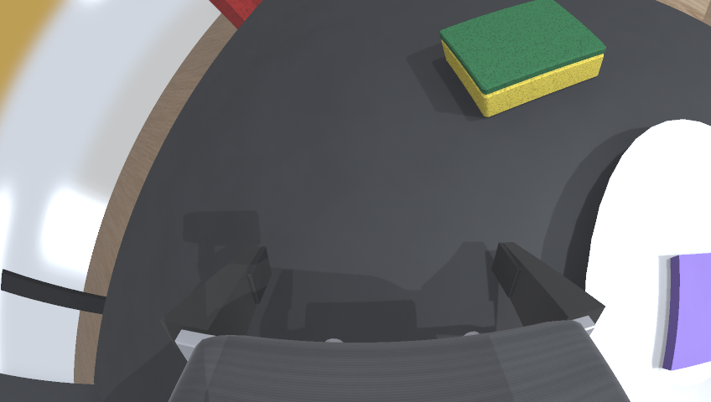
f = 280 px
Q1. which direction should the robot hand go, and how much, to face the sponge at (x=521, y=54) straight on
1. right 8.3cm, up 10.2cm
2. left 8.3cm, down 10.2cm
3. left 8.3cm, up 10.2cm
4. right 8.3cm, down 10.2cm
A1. 1

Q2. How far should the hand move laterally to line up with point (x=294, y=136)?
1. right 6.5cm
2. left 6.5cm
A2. 2

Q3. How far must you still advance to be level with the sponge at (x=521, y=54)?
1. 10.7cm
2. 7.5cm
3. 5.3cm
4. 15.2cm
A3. 3

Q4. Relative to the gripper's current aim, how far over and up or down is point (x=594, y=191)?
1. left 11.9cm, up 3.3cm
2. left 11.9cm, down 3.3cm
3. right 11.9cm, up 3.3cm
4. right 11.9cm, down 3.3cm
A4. 3

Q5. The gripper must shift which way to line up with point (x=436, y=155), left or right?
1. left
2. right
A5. 2

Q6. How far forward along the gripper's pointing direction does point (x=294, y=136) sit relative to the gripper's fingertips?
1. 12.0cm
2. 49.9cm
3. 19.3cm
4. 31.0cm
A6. 1

